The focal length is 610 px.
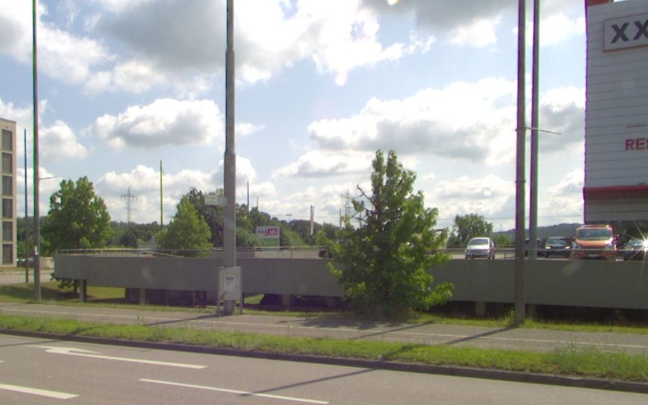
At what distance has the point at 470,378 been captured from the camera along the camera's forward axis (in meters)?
8.90

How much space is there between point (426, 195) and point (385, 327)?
347 centimetres

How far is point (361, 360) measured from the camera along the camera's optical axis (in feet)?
31.8

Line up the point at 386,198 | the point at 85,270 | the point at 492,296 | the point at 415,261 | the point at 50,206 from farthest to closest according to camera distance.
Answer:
1. the point at 50,206
2. the point at 85,270
3. the point at 492,296
4. the point at 415,261
5. the point at 386,198

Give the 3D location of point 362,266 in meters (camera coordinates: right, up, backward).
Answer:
(0.97, -1.62, -16.12)

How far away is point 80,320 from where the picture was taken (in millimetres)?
14466

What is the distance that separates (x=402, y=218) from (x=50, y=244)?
34.5 meters

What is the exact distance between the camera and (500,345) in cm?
1113

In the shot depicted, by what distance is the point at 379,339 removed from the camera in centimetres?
1184

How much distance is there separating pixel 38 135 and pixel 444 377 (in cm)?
1744

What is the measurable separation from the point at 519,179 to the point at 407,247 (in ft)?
13.2

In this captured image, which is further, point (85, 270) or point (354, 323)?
point (85, 270)

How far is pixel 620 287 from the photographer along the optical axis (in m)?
18.1

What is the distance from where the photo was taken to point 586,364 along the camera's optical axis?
8910mm

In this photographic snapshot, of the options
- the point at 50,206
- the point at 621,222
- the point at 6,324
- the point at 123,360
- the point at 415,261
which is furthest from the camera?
the point at 621,222

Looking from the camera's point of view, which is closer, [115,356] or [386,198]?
[115,356]

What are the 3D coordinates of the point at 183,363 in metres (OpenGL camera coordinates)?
(-2.27, -2.51, -9.48)

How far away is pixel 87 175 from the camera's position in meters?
44.0

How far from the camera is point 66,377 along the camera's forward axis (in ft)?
26.5

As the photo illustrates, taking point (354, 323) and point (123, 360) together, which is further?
point (354, 323)

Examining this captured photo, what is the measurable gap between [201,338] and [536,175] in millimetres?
12318

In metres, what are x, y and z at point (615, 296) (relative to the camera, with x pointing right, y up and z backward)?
(8.04, -2.58, -18.12)

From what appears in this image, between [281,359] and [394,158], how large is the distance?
755 centimetres
